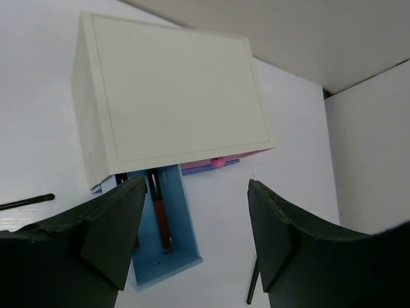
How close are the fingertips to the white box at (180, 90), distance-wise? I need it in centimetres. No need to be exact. 18 cm
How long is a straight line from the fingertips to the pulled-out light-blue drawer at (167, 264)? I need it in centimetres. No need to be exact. 16 cm
